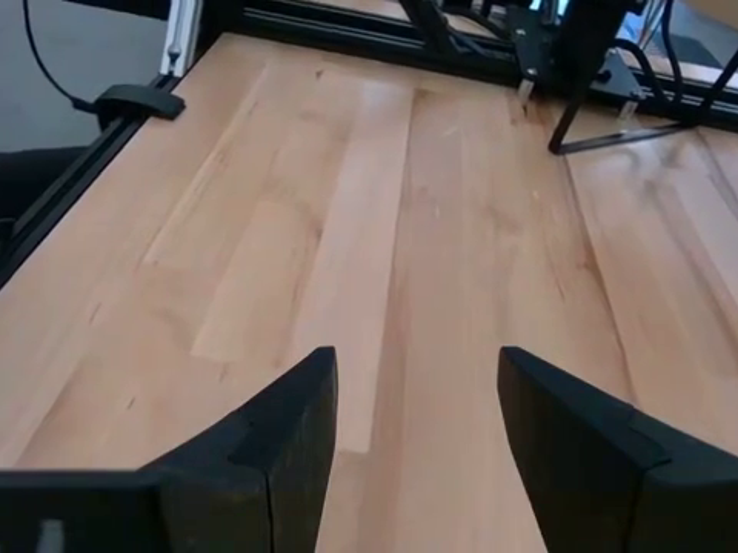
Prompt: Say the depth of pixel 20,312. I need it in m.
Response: About 0.243 meters.

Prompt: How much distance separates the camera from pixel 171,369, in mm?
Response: About 233 millimeters.

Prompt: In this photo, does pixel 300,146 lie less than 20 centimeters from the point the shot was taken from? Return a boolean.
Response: False

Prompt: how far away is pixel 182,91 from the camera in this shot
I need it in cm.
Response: About 41.0 centimeters.

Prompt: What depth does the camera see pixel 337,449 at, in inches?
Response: About 8.5 inches.

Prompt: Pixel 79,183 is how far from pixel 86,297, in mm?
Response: About 99 millimeters.

